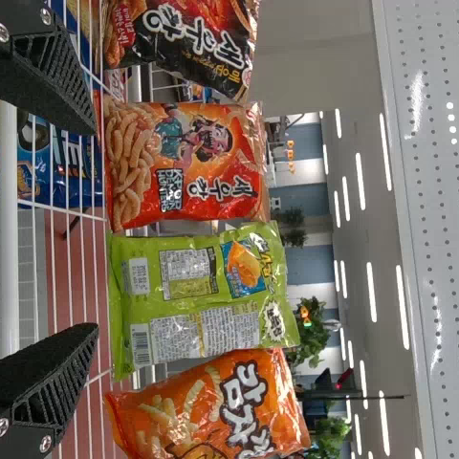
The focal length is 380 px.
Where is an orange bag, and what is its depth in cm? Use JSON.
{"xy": [230, 406], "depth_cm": 42.6}
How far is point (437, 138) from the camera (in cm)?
48.3
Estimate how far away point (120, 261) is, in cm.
42.0
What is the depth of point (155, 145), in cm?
44.1
